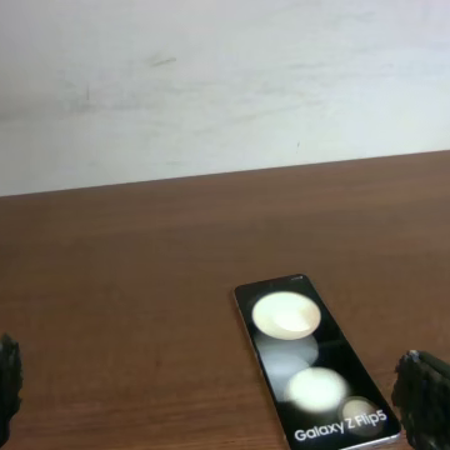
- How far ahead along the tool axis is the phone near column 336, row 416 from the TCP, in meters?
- Around 0.109 meters to go.
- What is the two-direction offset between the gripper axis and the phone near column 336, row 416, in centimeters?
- You'd move 7.7 centimeters to the right and 15.3 centimeters down.
